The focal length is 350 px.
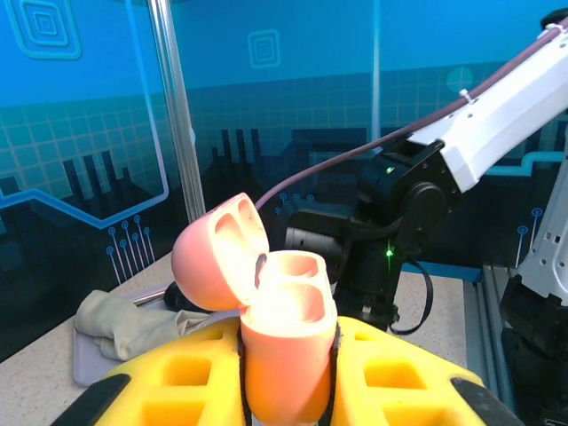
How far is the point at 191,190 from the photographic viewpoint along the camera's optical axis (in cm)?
95.5

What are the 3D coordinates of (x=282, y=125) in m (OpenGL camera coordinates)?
(-0.003, 0.203, -0.808)

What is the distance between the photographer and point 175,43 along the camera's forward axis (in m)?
0.841

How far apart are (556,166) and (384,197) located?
53.3 centimetres

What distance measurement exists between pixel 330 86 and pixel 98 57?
1.589ft

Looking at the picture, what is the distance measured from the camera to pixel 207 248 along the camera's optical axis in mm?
66

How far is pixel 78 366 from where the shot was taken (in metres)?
0.544

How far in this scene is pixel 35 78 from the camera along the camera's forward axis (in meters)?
0.602

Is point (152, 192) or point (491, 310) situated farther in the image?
point (152, 192)

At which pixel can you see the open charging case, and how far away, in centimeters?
(282, 306), 7.7 centimeters

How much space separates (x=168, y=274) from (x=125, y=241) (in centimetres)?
12.3

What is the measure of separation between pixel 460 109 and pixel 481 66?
40.3 centimetres

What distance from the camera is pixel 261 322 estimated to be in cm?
7.1

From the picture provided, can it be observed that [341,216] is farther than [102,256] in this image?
No

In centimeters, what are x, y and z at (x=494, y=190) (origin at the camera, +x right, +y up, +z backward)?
(41.3, 4.3, -67.2)

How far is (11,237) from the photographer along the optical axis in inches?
22.95

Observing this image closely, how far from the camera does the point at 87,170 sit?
69.9 cm

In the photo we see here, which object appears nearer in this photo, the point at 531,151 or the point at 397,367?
the point at 397,367
